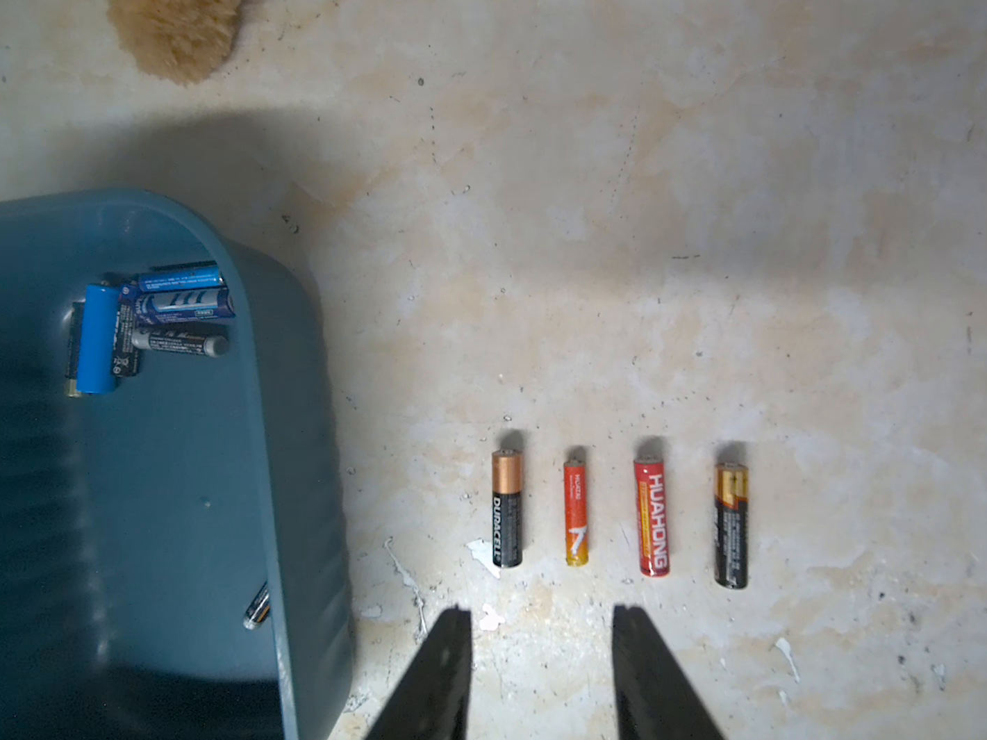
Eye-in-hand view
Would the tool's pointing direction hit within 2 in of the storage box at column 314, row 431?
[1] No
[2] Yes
1
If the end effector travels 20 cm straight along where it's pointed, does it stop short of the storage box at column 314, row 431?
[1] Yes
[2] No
2
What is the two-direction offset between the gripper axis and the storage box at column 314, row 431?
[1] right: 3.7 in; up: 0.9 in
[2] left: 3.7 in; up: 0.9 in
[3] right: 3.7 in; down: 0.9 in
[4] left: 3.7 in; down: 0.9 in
4
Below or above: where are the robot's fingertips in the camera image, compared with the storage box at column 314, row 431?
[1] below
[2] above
1
